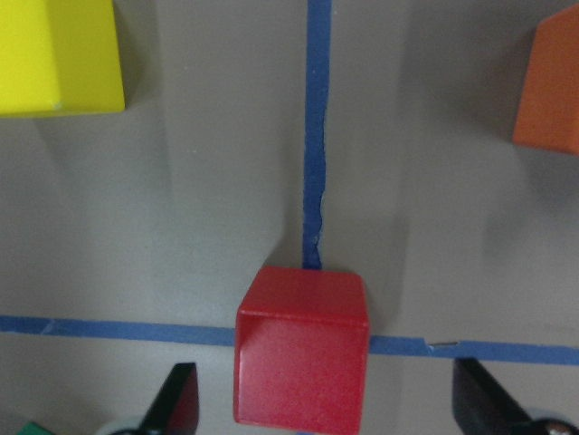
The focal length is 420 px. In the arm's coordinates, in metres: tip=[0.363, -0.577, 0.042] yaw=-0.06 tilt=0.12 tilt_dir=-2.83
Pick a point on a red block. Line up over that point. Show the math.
Red block: at (302, 330)
Where the gripper would land: (322, 369)
Offset right in the image ≈ -0.007 m
Offset up in the image ≈ 0.018 m
Image right, in the arm's axes = (cos(yaw), sin(yaw)) = (cos(-0.06), sin(-0.06)) = (0.998, -0.060)
Image up, in the arm's axes = (-sin(yaw), cos(yaw)) = (0.060, 0.998)
Move = offset right × image right + offset up × image up = -0.007 × (0.998, -0.060) + 0.018 × (0.060, 0.998) = (-0.006, 0.018) m
Goal = tip + move = (0.363, -0.577) + (-0.006, 0.018) = (0.357, -0.559) m
Length of the move = √((-0.006)² + 0.018²) = 0.019 m
Already lined up (within 0.02 m)? 0.019 < 0.02, so yes
